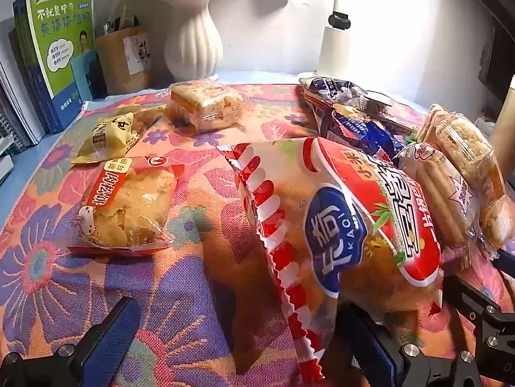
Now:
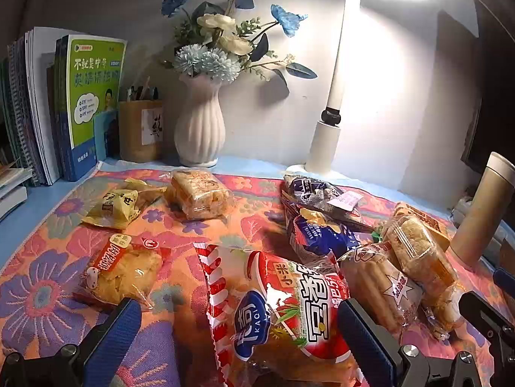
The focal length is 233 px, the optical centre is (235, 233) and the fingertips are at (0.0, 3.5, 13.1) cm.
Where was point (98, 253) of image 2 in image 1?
[91, 187]
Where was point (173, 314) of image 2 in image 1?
[201, 245]
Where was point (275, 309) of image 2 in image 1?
[367, 211]
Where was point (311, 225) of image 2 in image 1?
[353, 120]
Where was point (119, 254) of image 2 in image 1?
[118, 182]
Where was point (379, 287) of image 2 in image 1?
[442, 192]
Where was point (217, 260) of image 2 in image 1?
[255, 160]
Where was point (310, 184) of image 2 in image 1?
[334, 82]
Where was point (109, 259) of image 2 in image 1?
[105, 190]
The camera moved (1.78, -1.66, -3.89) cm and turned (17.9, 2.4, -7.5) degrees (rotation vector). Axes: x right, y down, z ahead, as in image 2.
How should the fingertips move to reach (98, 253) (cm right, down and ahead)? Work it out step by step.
Same point in image 1: (91, 187)
Lens distortion: too large to triangulate
Depth ~ 15.1 cm
Right of the camera ~ -10.2 cm
Down from the camera ~ 1.5 cm
Offset = (right, down, depth) - fingertips = (-10.2, 1.5, 15.1) - (0.0, 3.5, 13.1) = (-10.2, -2.0, 2.0) cm
Is that point where the fingertips would close? no
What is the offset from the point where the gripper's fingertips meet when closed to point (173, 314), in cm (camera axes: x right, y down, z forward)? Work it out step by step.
Same point in image 1: (201, 245)
Lens distortion: small
With the camera's turn undone = (201, 245) rotated by (-17.9, -2.4, 7.5) degrees = (182, 316)
Parallax in x = 182 - 173 = 9 px, too small to triangulate
Depth ~ 15.9 cm
Right of the camera ~ -4.5 cm
Down from the camera ~ 5.9 cm
Offset = (right, down, depth) - fingertips = (-4.5, 5.9, 15.9) - (0.0, 3.5, 13.1) = (-4.5, 2.4, 2.8) cm
Is that point where the fingertips would close? no
